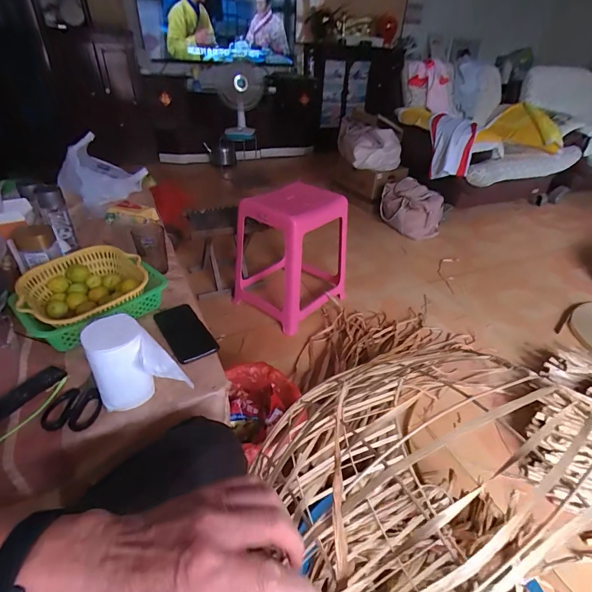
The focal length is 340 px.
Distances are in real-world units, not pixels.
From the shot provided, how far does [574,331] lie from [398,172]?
131.0cm

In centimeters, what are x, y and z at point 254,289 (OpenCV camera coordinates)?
(-19.1, -2.8, 159.3)

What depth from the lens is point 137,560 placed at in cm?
24.8

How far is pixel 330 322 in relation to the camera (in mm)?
1369

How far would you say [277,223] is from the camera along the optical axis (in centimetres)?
116.8

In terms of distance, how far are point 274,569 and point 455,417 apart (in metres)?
0.974

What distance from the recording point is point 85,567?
25.0cm

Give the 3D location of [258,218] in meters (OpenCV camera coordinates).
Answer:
(-0.126, -0.262, 1.167)

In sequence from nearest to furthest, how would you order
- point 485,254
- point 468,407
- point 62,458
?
point 62,458
point 468,407
point 485,254

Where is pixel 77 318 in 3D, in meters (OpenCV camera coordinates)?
(-0.369, 0.038, 0.583)

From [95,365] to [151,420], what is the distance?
0.122 m

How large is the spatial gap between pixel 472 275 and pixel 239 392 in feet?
4.518

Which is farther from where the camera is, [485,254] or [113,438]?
[485,254]

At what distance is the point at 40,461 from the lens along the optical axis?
1.569 feet

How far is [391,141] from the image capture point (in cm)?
207.0

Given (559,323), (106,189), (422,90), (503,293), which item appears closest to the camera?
(106,189)

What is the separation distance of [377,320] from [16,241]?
114.0 centimetres

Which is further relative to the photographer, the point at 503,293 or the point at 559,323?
the point at 503,293

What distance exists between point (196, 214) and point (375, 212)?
116.3 centimetres

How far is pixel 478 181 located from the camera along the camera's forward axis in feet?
6.425

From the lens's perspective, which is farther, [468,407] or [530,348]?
[530,348]

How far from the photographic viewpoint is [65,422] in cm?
50.6

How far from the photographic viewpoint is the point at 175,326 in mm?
696
